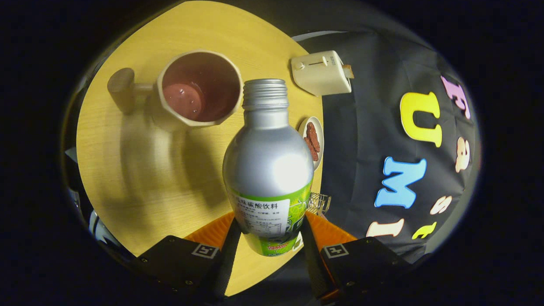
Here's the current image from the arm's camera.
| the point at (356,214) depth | 65.6 cm |
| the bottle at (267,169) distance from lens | 7.5 cm |
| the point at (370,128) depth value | 59.4 cm |
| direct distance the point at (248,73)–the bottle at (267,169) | 32.5 cm |
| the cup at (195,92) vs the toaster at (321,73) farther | The toaster |
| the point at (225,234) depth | 9.1 cm |
